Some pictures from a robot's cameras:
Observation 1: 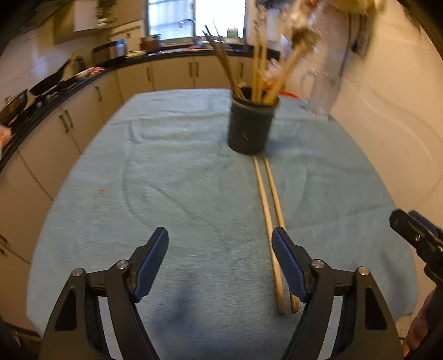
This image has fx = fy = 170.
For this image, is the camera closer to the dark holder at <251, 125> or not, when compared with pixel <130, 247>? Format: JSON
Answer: {"estimate": false}
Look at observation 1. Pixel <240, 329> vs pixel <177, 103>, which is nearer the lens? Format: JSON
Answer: {"estimate": "pixel <240, 329>"}
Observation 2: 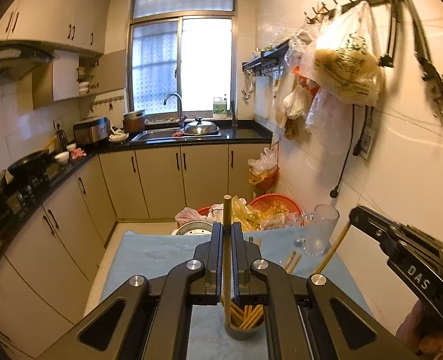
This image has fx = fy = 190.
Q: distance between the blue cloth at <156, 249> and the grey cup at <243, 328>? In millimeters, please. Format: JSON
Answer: {"estimate_mm": 367}
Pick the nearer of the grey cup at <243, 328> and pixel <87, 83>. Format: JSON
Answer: {"estimate": "grey cup at <243, 328>"}
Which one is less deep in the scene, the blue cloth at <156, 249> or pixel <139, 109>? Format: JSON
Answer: {"estimate": "blue cloth at <156, 249>"}
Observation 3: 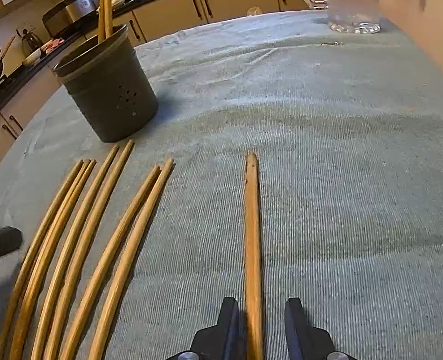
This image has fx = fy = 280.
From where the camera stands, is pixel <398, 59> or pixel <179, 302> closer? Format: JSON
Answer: {"estimate": "pixel <179, 302>"}
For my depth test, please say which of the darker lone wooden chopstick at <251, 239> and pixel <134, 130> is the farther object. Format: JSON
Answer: {"estimate": "pixel <134, 130>"}
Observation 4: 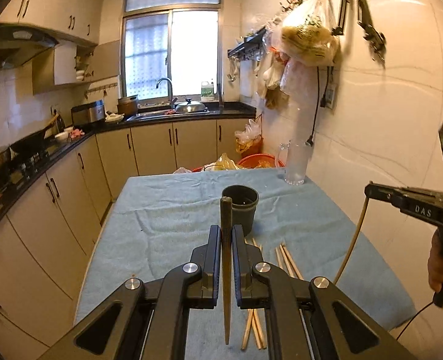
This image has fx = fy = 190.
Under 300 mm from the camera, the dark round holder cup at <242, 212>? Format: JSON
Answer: {"estimate": false}
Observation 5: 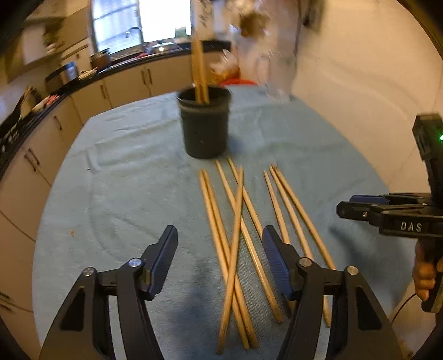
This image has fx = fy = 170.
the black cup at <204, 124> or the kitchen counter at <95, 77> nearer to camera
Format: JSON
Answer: {"estimate": "black cup"}
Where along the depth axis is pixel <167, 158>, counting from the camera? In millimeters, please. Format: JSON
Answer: {"estimate_mm": 278}
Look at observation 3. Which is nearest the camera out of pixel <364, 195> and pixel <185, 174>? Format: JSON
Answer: {"estimate": "pixel <364, 195>"}
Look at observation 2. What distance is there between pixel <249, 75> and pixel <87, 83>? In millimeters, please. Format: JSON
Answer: {"estimate_mm": 1673}
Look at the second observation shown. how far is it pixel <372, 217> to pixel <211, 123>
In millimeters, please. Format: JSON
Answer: {"estimate_mm": 1563}
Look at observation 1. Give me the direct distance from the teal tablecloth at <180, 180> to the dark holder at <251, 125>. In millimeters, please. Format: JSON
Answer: {"estimate_mm": 138}
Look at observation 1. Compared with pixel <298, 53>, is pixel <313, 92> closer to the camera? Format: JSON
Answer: {"estimate": false}
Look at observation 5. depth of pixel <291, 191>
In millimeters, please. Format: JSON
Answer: {"estimate_mm": 228}
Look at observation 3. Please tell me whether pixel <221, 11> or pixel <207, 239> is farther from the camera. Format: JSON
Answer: {"estimate": "pixel <221, 11>"}
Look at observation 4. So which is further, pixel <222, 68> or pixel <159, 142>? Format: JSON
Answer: {"estimate": "pixel <222, 68>"}
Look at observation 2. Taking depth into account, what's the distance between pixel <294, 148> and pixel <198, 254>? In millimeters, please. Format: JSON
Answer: {"estimate_mm": 1080}
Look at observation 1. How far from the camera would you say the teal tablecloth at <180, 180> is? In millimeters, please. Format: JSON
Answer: {"estimate_mm": 250}
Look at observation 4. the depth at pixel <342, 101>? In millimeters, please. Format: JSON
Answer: {"estimate_mm": 577}
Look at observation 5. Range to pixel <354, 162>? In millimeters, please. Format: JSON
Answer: {"estimate_mm": 282}
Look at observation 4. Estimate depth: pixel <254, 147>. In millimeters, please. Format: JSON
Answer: {"estimate_mm": 1464}
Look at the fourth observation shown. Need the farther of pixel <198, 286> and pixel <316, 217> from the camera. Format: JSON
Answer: {"estimate": "pixel <316, 217>"}
